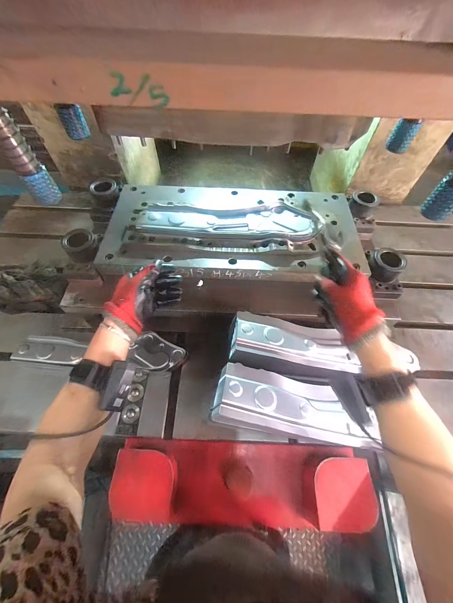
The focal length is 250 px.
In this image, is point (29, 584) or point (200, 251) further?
point (200, 251)

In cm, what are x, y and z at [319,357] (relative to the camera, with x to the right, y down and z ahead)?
(19.4, 11.8, 51.8)

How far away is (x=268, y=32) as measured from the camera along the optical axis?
26.5 centimetres

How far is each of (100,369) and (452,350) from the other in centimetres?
90.3

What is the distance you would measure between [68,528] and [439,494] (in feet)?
1.275

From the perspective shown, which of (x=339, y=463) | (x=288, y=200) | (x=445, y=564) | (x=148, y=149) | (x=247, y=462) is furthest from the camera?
(x=148, y=149)

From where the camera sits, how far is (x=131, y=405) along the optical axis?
612mm

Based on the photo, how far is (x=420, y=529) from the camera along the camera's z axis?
274 millimetres

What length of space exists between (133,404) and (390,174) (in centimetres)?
115.1

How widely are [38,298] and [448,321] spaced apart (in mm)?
1254

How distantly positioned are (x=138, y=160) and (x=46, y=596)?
1.269 metres

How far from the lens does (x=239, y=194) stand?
2.278ft

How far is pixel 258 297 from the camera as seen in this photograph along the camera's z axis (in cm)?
63.7

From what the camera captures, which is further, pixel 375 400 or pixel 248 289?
pixel 248 289

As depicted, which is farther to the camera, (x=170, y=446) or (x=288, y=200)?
(x=288, y=200)

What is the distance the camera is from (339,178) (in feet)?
3.553

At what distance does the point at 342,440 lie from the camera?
0.435 metres

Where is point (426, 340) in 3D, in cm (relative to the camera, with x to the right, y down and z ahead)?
(58.3, 11.5, 72.1)

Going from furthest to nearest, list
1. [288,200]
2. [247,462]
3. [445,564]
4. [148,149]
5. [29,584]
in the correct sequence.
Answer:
[148,149] > [288,200] > [247,462] > [445,564] > [29,584]

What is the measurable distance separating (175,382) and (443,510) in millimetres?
527

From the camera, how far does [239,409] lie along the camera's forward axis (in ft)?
1.472

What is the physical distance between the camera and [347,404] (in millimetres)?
345

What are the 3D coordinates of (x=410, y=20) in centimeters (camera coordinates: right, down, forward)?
(18.1, -27.6, 24.4)
